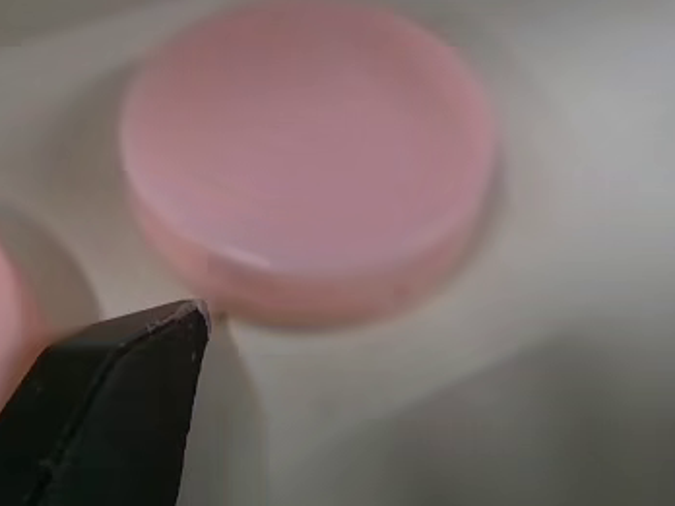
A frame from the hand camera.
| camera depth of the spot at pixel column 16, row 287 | 9.5 cm |
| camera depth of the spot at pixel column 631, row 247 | 11.8 cm |
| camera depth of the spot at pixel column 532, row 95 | 13.7 cm |
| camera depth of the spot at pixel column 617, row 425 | 10.0 cm |
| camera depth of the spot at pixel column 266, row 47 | 12.3 cm |
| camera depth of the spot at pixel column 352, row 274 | 10.4 cm |
